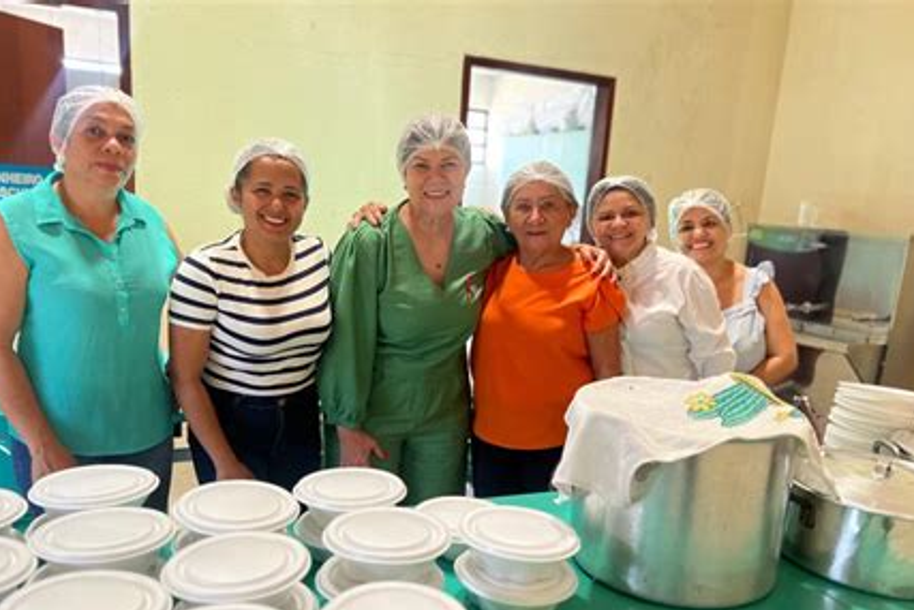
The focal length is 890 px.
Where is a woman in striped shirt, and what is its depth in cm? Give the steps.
Location: (255, 328)
Edges: (242, 474), (268, 140)
Size in pixels = √((268 − 242)² + (474 − 140)²) = 335 px
True size ≈ 72.2 cm
Distance from the camera = focal length × true size / size in pixels = 890 × 72.2 / 335 = 191.8 cm
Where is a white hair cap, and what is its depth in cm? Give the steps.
Location: (80, 108)
Edges: (50, 133), (129, 95)
Size in pixels = √((129 − 50)² + (133 − 95)²) = 88 px
True size ≈ 18.7 cm
Distance from the camera = focal length × true size / size in pixels = 890 × 18.7 / 88 = 189.1 cm
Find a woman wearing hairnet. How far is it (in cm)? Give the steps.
Location: (80, 300)
Edges: (80, 90), (80, 463)
Size in pixels = 463 − 90 = 373 px
True size ≈ 77.1 cm
Distance from the camera = focal length × true size / size in pixels = 890 × 77.1 / 373 = 184.0 cm
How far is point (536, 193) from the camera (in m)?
2.01
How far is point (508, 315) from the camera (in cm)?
202.0
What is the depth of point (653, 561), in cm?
138.0
